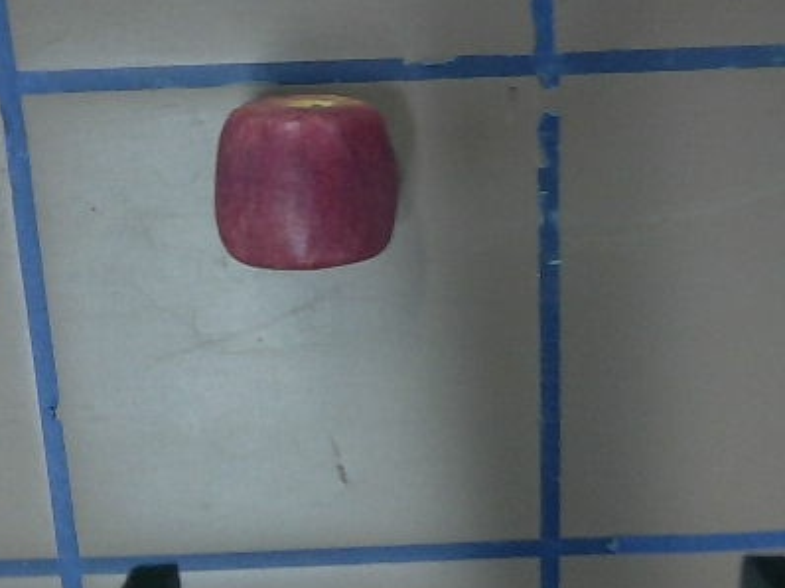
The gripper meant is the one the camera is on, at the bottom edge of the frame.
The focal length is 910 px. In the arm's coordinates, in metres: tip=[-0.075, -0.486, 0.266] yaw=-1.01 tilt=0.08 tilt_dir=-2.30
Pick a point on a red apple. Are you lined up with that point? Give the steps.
Red apple: at (306, 162)
Going straight down, the gripper lands at: (401, 264)
Error right in the image ≈ -0.037 m
Error up in the image ≈ 0.055 m
Image right, in the arm's axes = (cos(yaw), sin(yaw)) = (cos(-1.01), sin(-1.01)) = (0.532, -0.847)
Image up, in the arm's axes = (-sin(yaw), cos(yaw)) = (0.847, 0.532)
Move = error right * image right + error up * image up = -0.037 * (0.532, -0.847) + 0.055 * (0.847, 0.532) = (0.027, 0.061) m
Target = tip + move = (-0.075, -0.486) + (0.027, 0.061) = (-0.048, -0.425) m
Distance to move = sqrt(0.027^2 + 0.061^2) = 0.067 m
Lined up (within 0.02 m)? 0.067 >= 0.02, so no
